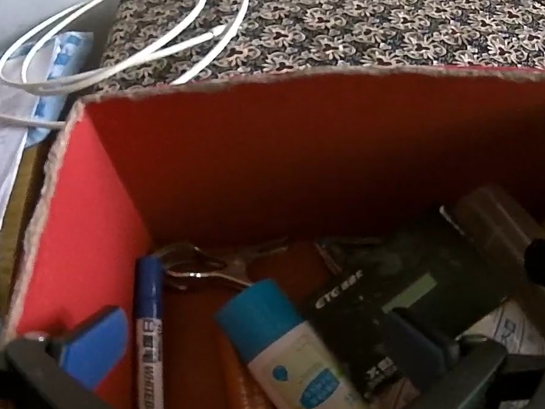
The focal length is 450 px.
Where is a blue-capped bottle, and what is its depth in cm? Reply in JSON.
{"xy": [296, 363], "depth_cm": 19.6}
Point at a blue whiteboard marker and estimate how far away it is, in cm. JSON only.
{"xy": [150, 333], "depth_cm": 21.1}
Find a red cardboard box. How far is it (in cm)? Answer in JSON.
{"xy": [368, 78], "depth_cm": 16.6}
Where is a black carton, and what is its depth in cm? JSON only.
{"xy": [398, 291], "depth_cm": 20.1}
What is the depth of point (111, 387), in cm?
18.1
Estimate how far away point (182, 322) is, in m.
0.234
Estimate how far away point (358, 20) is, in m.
0.404
